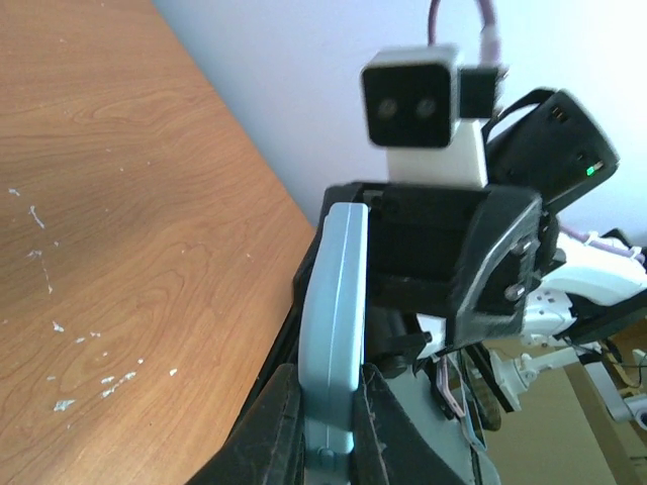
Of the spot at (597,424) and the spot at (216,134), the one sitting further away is the spot at (597,424).
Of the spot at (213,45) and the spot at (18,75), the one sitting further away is the spot at (213,45).
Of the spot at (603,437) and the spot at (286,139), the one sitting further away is the spot at (603,437).
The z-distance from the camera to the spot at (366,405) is 3 inches.
